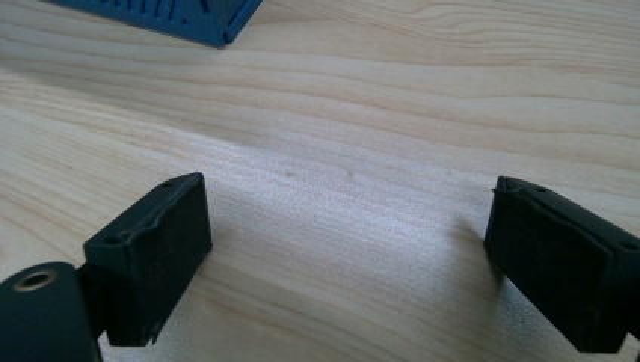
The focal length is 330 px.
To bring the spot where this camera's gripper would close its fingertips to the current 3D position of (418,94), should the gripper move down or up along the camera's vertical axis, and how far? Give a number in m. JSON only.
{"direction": "up", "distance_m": 0.040}

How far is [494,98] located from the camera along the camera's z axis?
12.6 cm

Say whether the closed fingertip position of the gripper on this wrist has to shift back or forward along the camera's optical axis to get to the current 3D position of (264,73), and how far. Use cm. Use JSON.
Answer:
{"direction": "forward", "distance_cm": 1.8}

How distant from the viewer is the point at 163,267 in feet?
0.219

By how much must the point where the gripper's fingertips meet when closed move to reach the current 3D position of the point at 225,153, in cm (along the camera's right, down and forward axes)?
(-4.2, -1.6, 0.2)

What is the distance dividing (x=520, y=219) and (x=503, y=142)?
0.050m

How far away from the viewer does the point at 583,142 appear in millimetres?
118

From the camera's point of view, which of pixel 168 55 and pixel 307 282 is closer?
pixel 307 282

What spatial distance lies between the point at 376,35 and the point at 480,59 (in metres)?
0.044

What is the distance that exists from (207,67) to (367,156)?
2.93 inches

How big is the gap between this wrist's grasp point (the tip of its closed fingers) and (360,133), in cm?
2.5

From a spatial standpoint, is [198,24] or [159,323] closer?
[159,323]

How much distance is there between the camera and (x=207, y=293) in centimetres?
9.4

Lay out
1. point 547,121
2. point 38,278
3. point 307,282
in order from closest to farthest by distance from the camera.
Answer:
point 38,278 → point 307,282 → point 547,121

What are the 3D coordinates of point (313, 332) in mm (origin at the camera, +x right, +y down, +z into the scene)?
(-2, 42, 90)

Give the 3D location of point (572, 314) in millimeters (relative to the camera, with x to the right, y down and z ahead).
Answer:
(50, 27, 65)

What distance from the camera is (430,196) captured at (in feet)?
0.353

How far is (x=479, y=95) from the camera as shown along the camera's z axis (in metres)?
0.127

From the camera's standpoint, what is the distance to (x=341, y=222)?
0.104m

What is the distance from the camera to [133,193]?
107 millimetres

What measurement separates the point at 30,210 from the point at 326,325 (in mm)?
100

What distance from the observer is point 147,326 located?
0.061 meters

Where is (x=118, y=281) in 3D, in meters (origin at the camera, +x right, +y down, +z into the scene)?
(-0.036, 0.018, 0.058)

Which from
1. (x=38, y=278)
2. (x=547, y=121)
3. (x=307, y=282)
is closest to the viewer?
(x=38, y=278)

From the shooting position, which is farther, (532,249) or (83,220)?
(83,220)

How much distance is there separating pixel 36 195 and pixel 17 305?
7.6 centimetres

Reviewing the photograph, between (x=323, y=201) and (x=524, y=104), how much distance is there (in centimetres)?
8.7
